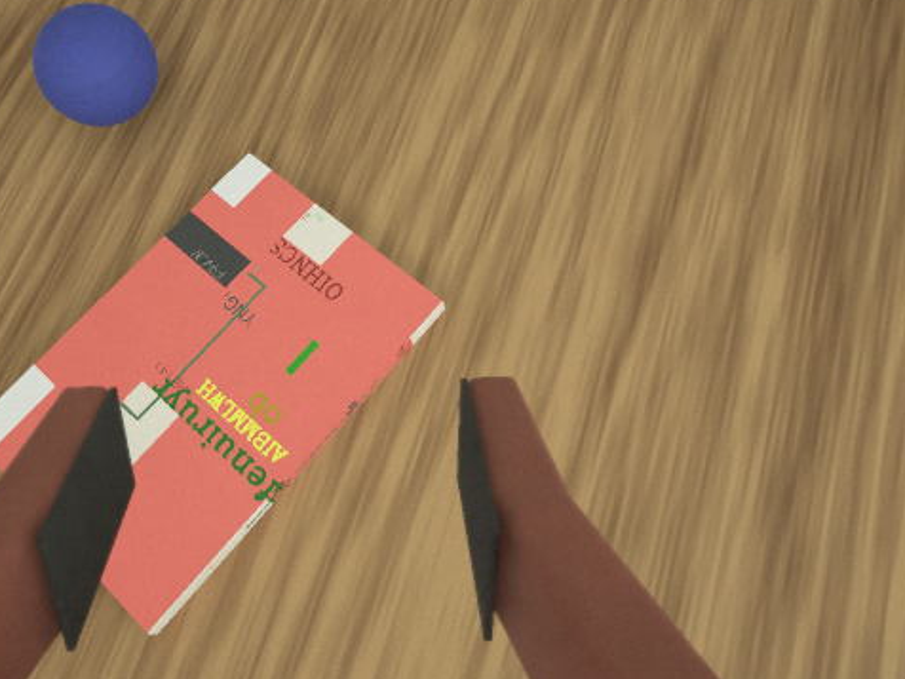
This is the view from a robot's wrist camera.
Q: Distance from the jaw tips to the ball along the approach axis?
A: Around 0.281 metres to go.
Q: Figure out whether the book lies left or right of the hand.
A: That's left.
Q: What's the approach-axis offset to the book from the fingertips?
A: I'd say 0.203 metres.
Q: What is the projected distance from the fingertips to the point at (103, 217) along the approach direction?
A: 0.276 metres or so.
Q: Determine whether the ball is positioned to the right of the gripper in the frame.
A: no
